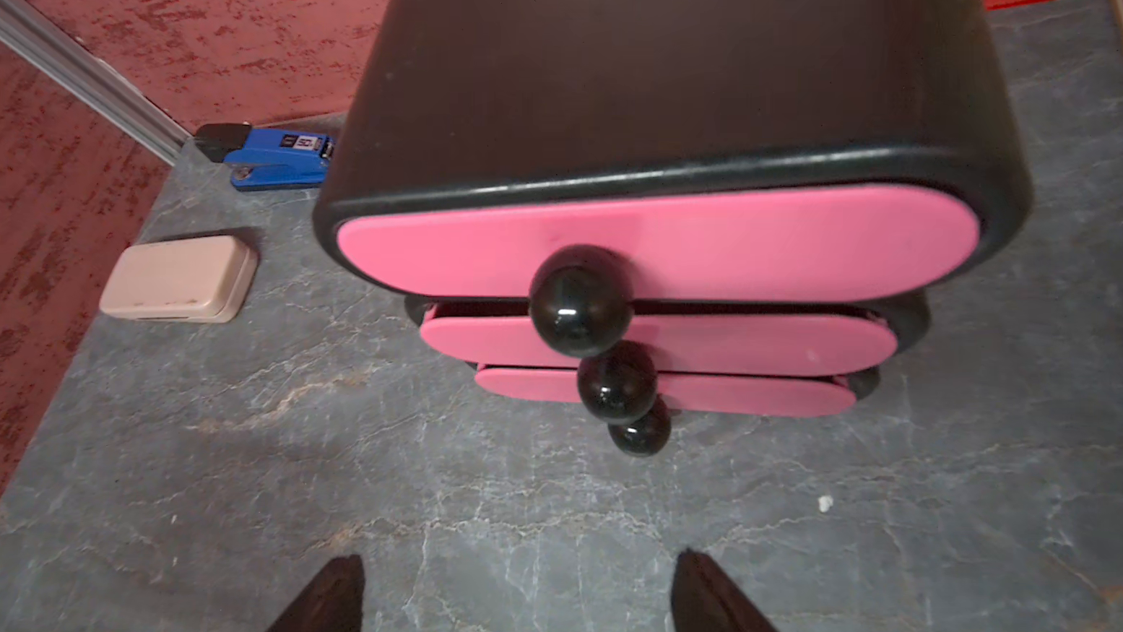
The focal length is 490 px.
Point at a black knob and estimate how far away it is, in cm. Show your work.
Location: (579, 297)
Edges: (531, 319), (624, 286)
Apparent size = √((624 - 531)² + (319 - 286)²) = 99 px
Real size ≈ 2.7 cm
Distance = focal length · real size / apparent size = 490 · 2.7 / 99 = 13.4 cm
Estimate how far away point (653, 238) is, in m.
0.129
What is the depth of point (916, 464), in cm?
22.1
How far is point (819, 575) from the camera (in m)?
0.218
